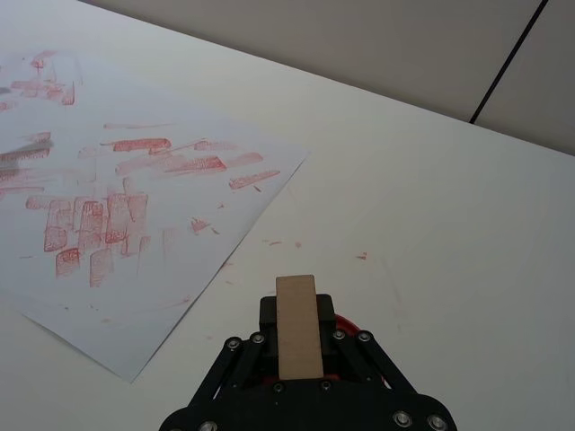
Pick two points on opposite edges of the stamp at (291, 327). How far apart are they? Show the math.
Actual size ~ 1.8 cm
Edge pixels: (276, 328), (319, 326)
Size in pixels = sqrt((319 - 276)**2 + (328 - 326)**2) = 43 px
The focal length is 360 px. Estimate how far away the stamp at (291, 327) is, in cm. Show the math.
Depth = focal length * actual size / size in pixels = 360 * 1.8 / 43 = 15.1 cm
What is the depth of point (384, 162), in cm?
31.2
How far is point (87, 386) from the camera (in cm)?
16.7
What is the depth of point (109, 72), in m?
0.345
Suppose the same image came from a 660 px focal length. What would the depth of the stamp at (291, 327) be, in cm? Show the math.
Depth = focal length * actual size / size in pixels = 660 * 1.8 / 43 = 27.6 cm
